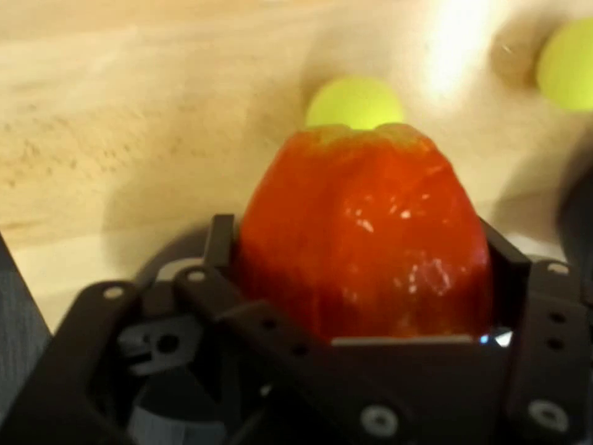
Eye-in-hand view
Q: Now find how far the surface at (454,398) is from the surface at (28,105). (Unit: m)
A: roughly 0.266 meters
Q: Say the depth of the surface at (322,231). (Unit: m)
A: roughly 0.122 meters
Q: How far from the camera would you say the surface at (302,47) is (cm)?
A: roughly 27.4 centimeters
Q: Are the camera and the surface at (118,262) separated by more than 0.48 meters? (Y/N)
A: N
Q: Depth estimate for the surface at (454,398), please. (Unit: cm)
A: roughly 8.1 centimeters
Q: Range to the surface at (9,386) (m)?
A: roughly 1.230 meters
